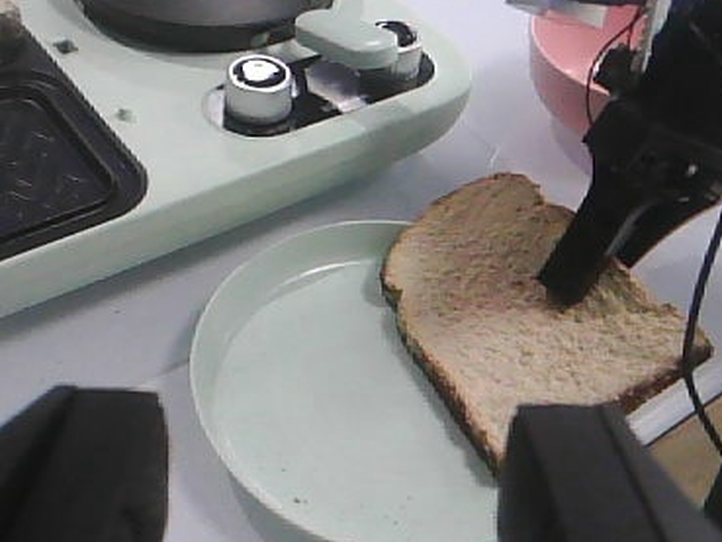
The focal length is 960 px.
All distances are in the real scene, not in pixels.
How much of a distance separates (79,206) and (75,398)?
1.072 feet

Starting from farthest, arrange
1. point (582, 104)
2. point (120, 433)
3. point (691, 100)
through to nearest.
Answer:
point (582, 104) → point (691, 100) → point (120, 433)

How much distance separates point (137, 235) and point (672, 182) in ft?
0.755

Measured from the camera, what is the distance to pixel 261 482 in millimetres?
395

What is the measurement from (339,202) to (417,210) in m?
0.044

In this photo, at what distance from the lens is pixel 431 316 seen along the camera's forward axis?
1.461 ft

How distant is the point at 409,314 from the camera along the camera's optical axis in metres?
0.447

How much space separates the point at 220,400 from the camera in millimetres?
421

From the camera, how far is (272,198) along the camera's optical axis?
47.4 cm

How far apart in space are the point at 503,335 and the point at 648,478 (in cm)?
34.0

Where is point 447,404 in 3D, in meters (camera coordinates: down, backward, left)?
(0.059, -0.431, -0.038)

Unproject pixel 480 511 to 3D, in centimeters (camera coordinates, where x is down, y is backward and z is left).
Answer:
(9.8, -39.8, -4.9)

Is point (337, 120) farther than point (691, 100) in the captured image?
Yes

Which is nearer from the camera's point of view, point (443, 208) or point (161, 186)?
point (161, 186)

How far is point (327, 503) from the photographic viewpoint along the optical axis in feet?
1.284

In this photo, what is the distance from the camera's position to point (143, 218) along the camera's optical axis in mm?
422

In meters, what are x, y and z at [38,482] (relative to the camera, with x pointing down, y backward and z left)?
(0.021, -0.095, 0.032)

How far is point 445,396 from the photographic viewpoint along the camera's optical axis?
430 mm

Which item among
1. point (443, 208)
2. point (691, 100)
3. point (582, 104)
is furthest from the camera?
point (582, 104)

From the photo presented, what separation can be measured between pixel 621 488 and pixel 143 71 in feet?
1.439

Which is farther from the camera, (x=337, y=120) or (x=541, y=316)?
(x=337, y=120)

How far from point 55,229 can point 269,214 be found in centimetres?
13.4

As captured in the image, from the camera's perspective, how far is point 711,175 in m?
0.391
